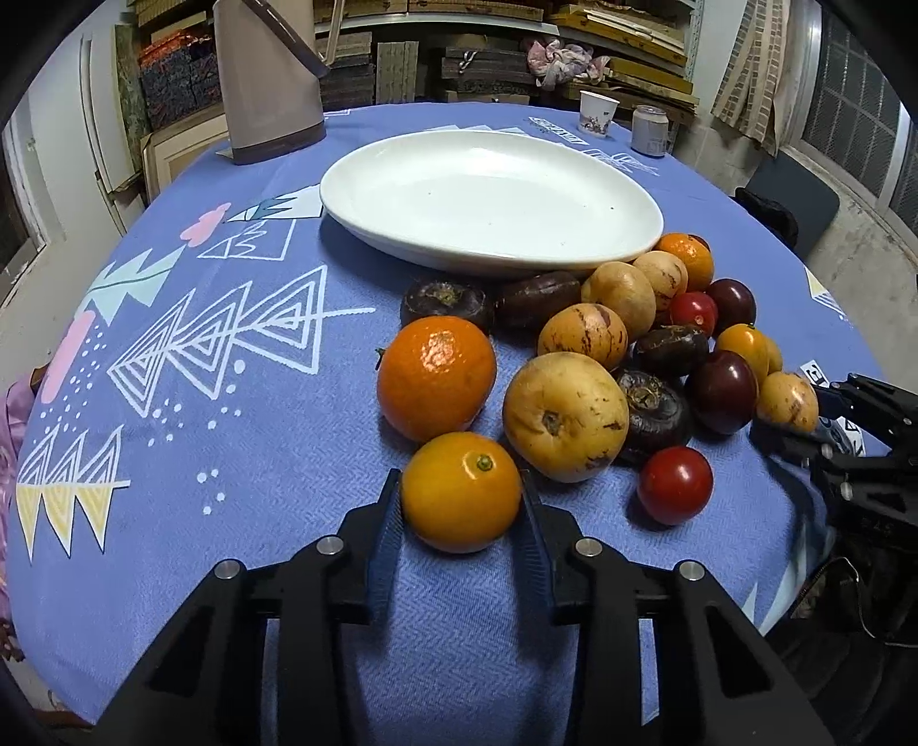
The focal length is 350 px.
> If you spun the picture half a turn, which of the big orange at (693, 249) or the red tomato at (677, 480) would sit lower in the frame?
the big orange
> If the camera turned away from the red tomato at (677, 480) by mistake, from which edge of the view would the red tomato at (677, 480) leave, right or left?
right
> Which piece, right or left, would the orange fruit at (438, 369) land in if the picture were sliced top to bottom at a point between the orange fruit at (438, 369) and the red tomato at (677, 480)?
left
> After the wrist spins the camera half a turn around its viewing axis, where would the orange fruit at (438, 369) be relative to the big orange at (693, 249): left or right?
right
